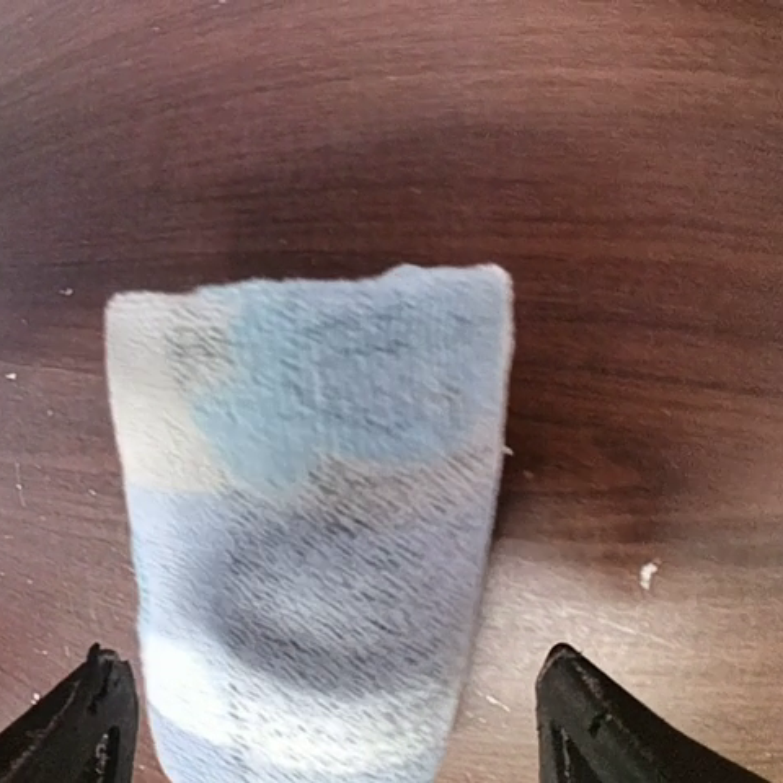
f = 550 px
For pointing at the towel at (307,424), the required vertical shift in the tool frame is up.
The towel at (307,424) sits 0.049m from the gripper's fingertips.
